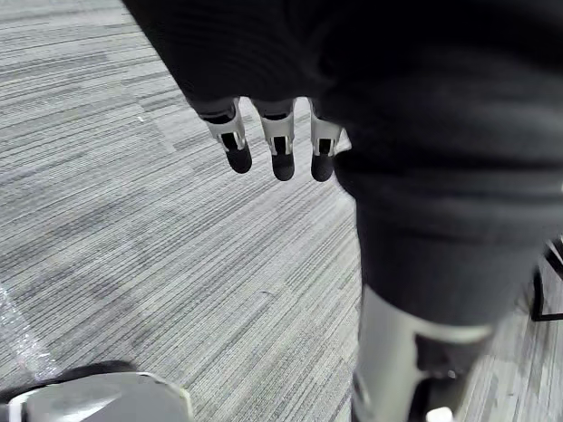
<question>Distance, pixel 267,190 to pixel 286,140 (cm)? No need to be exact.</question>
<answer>57 cm</answer>
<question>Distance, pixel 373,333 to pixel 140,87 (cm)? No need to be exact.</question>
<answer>77 cm</answer>
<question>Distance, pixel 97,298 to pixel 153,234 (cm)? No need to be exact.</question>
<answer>14 cm</answer>
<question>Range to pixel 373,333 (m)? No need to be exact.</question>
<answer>0.08 m</answer>
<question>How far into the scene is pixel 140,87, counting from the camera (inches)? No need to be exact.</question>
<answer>26 in</answer>
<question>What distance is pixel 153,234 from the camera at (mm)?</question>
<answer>554 mm</answer>
